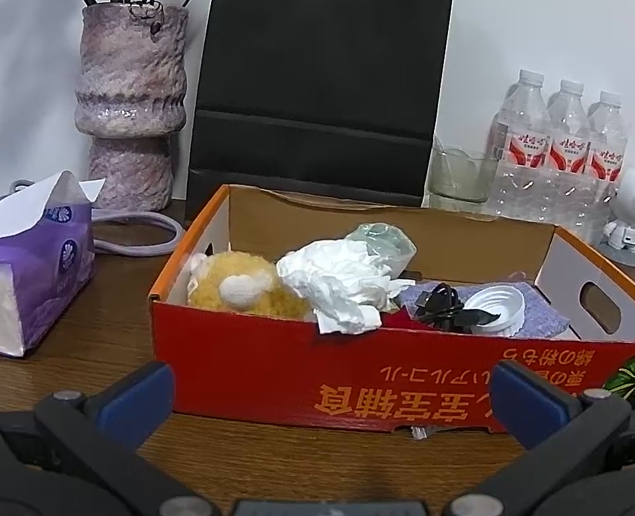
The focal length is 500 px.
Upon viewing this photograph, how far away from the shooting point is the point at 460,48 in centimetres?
57.0

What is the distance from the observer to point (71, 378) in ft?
0.880

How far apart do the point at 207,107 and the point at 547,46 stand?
0.440m

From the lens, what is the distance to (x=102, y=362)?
28.9cm

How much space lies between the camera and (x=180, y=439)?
0.240m

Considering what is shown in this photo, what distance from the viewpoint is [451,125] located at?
0.609 m

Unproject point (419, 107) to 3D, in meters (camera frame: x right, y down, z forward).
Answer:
(0.104, -0.153, 0.485)

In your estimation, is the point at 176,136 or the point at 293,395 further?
the point at 176,136

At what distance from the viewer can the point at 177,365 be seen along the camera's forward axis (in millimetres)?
245

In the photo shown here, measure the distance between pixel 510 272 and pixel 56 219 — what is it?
0.400 metres

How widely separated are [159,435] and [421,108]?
395 millimetres

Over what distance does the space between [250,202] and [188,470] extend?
26.7 cm

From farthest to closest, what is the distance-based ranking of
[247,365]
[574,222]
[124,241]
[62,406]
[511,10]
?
[574,222] > [511,10] > [124,241] > [247,365] > [62,406]

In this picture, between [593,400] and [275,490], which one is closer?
[593,400]

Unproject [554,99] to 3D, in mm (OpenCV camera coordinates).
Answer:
(309, -206, 575)

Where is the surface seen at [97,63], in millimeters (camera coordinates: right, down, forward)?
(-233, -202, 459)

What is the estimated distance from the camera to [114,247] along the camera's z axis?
1.414 feet

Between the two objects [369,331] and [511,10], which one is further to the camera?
[511,10]

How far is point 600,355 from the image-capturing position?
24.1 cm

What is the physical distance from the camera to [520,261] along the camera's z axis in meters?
0.457

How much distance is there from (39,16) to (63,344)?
1.659ft

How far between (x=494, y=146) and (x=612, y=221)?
215 mm

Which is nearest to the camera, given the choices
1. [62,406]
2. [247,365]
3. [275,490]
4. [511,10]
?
[62,406]
